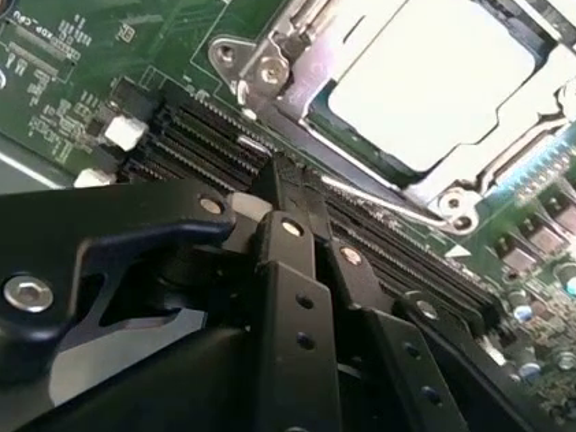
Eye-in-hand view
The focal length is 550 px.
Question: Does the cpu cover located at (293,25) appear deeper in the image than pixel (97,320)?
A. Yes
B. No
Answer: A. Yes

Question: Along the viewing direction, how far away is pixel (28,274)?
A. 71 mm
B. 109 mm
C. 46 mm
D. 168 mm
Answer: A. 71 mm

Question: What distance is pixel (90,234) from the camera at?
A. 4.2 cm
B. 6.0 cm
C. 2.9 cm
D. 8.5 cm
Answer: D. 8.5 cm

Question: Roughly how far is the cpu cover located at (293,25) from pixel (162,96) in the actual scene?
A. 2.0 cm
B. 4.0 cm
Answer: B. 4.0 cm

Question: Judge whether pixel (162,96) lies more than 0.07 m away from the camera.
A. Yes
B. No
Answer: A. Yes

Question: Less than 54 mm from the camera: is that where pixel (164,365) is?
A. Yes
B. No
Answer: B. No

